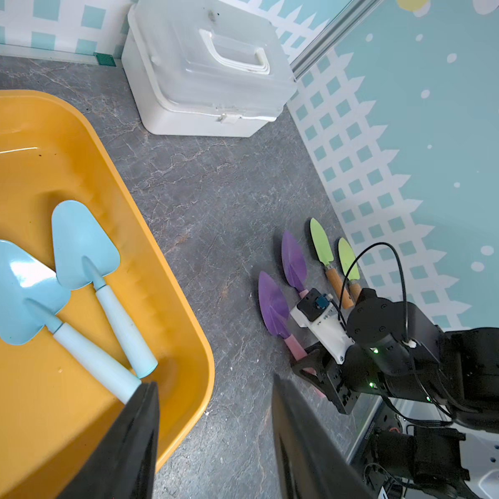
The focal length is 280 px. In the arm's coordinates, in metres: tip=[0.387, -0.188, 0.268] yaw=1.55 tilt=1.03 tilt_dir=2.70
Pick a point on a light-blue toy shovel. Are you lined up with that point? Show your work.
Light-blue toy shovel: at (87, 253)
Going straight down, the gripper lands at: (74, 387)
Offset right in the picture ≈ -0.013 m (measured in the arm's xy plane; from this camera angle, the point appears right of the landing spot)
Offset up in the picture ≈ 0.132 m
Picture right, in the arm's axes = (cos(yaw), sin(yaw)) = (cos(1.55), sin(1.55)) = (0.021, 1.000)
Picture up, in the arm's axes = (-sin(yaw), cos(yaw)) = (-1.000, 0.021)
Move = offset right × picture right + offset up × picture up = -0.013 × (0.021, 1.000) + 0.132 × (-1.000, 0.021) = (-0.132, -0.010) m
New position = tip + move = (0.387, -0.188) + (-0.132, -0.010) = (0.255, -0.198) m
Distance to move = √((-0.132)² + (-0.010)²) = 0.132 m
Lined up (within 0.02 m)? 0.132 ≥ 0.02, so no
